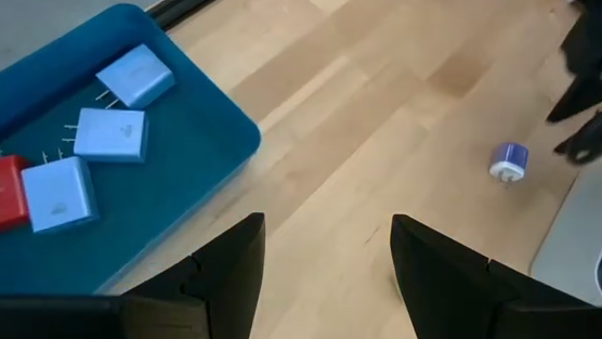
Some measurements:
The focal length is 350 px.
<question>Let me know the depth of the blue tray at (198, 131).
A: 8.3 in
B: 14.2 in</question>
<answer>B: 14.2 in</answer>
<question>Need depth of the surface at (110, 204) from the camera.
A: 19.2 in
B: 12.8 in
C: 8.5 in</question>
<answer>B: 12.8 in</answer>
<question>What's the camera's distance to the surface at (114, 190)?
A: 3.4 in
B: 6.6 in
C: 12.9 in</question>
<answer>C: 12.9 in</answer>
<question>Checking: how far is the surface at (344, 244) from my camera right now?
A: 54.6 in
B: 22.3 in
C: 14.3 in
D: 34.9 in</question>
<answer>C: 14.3 in</answer>
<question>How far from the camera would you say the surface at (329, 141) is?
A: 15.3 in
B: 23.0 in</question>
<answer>A: 15.3 in</answer>
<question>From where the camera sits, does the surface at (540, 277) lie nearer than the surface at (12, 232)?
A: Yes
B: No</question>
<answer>B: No</answer>
